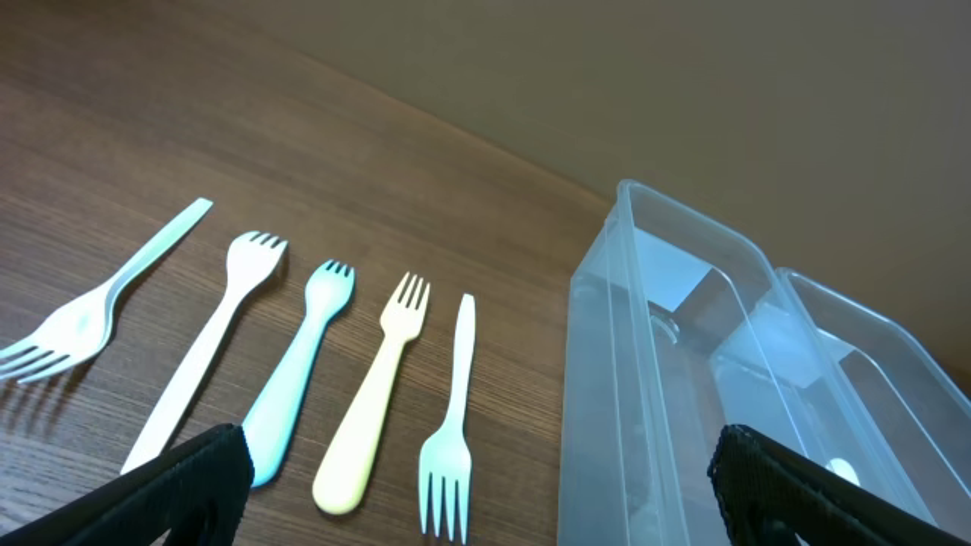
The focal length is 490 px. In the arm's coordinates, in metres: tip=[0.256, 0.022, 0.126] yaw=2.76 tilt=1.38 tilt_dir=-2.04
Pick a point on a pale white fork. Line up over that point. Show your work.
Pale white fork: pixel (258, 247)
Going straight down, the gripper lands: below the image
Error right in the image ≈ -0.090 m
Error up in the image ≈ 0.183 m
Image right, in the arm's axes = (cos(yaw), sin(yaw)) = (cos(2.76), sin(2.76)) = (-0.928, 0.372)
Image up, in the arm's axes = (-sin(yaw), cos(yaw)) = (-0.372, -0.928)
Move = error right * image right + error up * image up = -0.090 * (-0.928, 0.372) + 0.183 * (-0.372, -0.928) = (0.015, -0.203) m
New position = tip + move = (0.256, 0.022) + (0.015, -0.203) = (0.271, -0.181) m
Distance to move = sqrt(0.015^2 + (-0.203)^2) = 0.204 m
Already lined up (within 0.02 m)? 0.204 >= 0.02, so no
